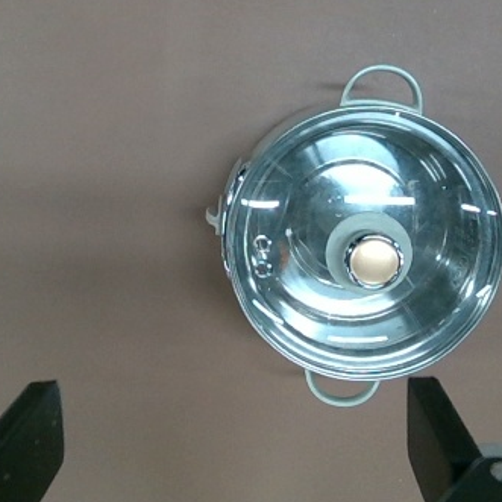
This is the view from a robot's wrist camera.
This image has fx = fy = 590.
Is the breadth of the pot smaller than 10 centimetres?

No.

